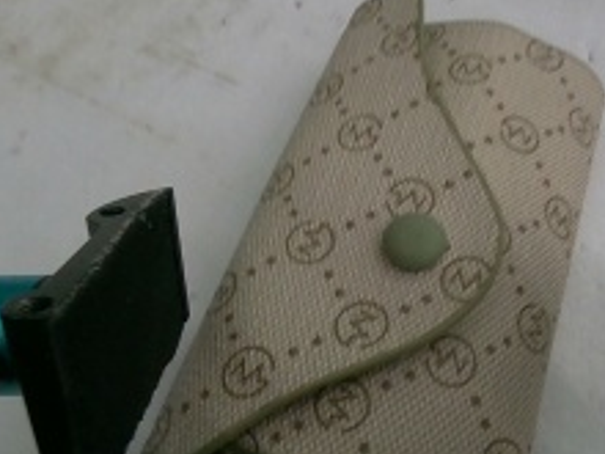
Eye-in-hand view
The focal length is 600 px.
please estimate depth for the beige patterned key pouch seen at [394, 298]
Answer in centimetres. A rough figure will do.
9 centimetres from the camera.
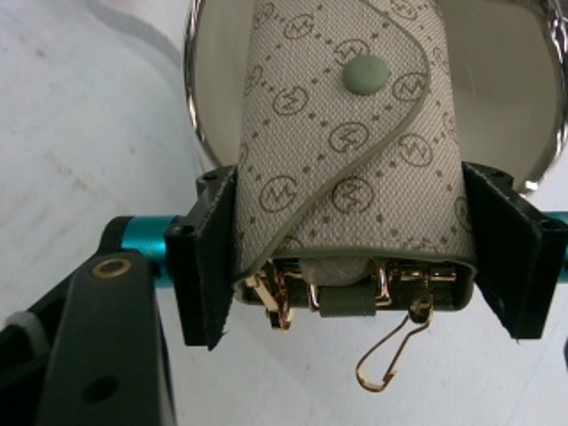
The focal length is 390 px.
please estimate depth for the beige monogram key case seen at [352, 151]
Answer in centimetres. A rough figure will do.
9 centimetres from the camera.
